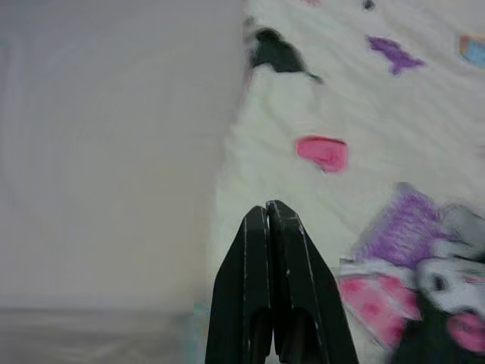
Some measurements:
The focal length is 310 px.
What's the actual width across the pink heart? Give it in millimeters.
67
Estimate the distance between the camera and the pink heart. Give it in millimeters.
396
